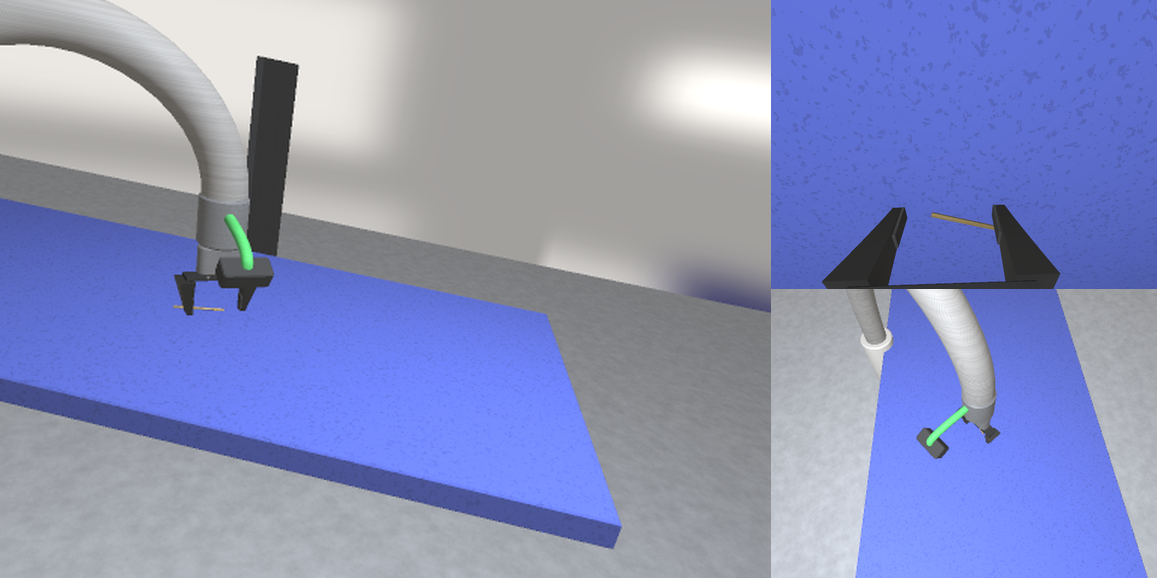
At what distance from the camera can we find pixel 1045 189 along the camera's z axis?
12.5cm

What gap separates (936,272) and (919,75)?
0.636 ft

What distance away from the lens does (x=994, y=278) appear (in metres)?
0.193

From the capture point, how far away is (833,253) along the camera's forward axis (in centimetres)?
16.6

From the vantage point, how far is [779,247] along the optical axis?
16.0 centimetres

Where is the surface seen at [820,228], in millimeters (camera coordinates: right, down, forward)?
(-118, 70, 146)

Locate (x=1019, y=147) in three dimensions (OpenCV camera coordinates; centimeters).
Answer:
(3.4, 0.2, 10.7)

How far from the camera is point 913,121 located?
0.320ft

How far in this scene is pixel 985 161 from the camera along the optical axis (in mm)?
112

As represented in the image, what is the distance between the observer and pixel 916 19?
0.242 ft

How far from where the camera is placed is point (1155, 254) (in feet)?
0.558

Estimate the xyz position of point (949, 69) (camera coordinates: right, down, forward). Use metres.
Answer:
(-0.007, -0.036, 0.084)

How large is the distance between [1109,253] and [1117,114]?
15.1cm

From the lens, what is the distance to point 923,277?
7.53 inches
